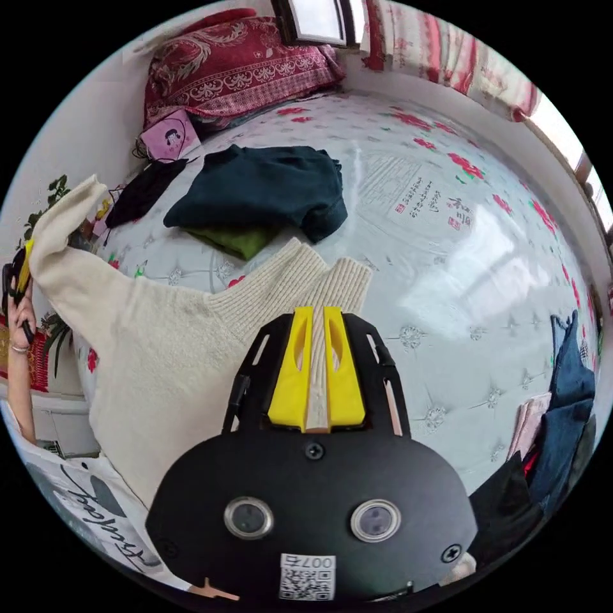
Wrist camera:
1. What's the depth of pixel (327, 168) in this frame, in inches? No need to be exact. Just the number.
10
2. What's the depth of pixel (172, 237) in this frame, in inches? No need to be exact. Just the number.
12
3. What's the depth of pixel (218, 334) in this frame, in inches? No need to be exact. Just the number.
9
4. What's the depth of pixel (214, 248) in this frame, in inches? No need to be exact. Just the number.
11
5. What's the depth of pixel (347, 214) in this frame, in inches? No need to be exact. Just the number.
11
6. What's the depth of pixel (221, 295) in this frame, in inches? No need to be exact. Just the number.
9
